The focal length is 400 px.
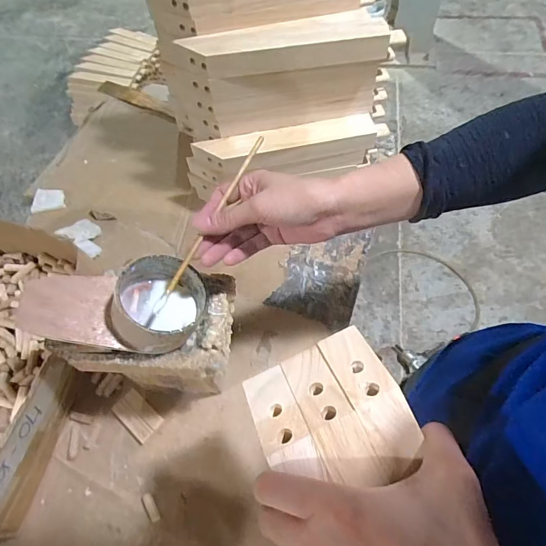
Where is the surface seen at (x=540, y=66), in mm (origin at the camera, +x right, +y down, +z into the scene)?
(1500, -1156, 2217)

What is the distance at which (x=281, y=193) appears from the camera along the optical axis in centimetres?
32.8

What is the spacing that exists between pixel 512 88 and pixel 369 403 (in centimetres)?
256.3

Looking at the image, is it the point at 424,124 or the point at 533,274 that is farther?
the point at 424,124

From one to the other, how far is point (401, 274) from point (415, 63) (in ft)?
4.326

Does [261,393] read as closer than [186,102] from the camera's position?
Yes

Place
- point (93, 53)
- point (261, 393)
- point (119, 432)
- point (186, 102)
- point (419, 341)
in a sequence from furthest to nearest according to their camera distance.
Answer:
point (93, 53) → point (419, 341) → point (186, 102) → point (119, 432) → point (261, 393)

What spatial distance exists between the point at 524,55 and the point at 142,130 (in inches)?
97.04

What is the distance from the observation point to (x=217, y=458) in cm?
48.1

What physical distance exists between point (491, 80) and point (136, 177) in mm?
2240

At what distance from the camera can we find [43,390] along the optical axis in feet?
1.410

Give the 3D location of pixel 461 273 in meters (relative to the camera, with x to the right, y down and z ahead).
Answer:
(0.720, 0.001, 1.515)

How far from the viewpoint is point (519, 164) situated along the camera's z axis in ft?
1.033

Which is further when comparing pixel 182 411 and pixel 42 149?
pixel 42 149

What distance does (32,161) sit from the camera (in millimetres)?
1948

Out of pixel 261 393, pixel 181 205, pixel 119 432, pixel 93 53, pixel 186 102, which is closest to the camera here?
pixel 261 393

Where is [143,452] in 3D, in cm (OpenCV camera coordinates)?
(-15.9, 22.1, 48.6)

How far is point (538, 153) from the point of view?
0.309m

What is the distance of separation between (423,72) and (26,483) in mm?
2417

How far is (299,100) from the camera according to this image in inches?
22.06

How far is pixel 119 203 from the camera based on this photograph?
2.298 feet

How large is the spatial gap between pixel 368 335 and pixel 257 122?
999mm

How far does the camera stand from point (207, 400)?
20.41 inches
